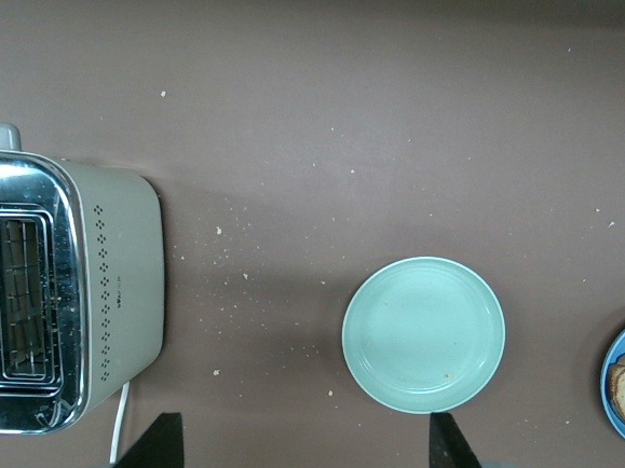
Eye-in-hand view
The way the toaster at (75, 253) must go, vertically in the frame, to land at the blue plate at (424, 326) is down.
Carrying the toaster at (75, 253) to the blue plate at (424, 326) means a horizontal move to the right in the frame.
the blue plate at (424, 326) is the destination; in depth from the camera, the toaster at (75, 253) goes farther
